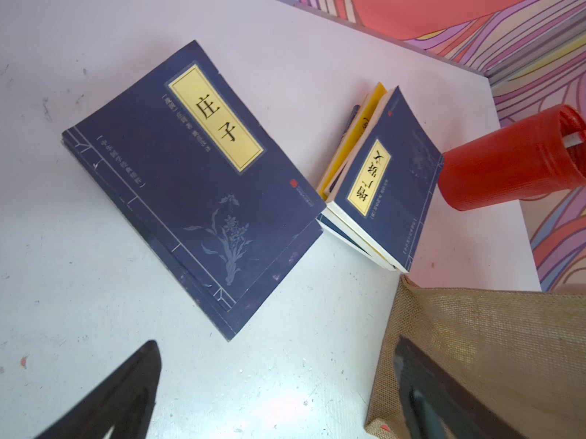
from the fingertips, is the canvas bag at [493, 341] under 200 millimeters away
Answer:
No.
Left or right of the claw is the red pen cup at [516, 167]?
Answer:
right
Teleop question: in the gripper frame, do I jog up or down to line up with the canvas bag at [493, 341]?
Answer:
down
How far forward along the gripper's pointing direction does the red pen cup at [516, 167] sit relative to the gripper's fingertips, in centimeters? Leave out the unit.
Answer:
27.0
